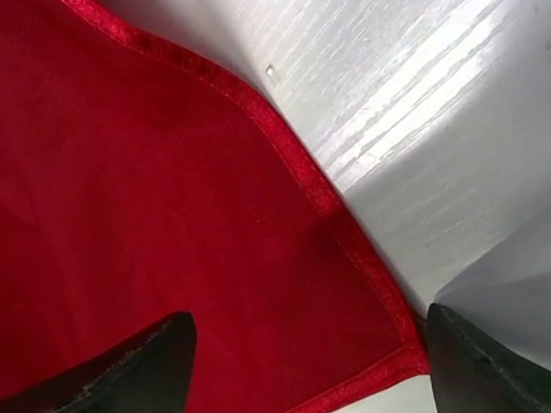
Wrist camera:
Can you tell me the distance from the gripper's fingers to the cloth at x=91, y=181? A rough figure will do.

10 cm.

